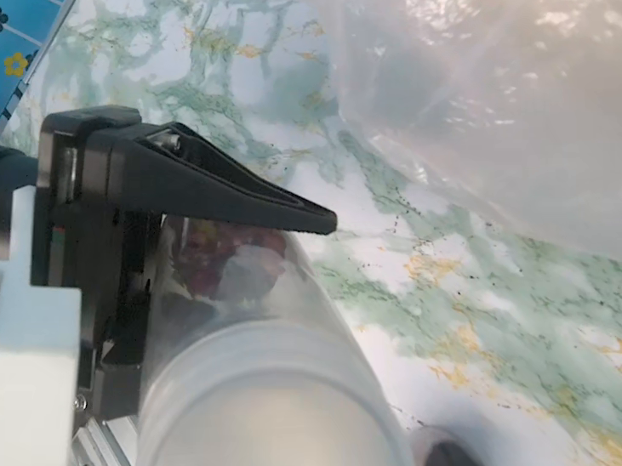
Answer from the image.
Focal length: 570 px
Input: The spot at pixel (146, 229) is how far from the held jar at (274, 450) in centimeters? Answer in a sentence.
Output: The distance is about 10.8 cm.
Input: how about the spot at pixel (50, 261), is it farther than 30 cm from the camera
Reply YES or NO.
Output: NO
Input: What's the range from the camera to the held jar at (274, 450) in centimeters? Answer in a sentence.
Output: The held jar at (274, 450) sits about 10.9 cm away.
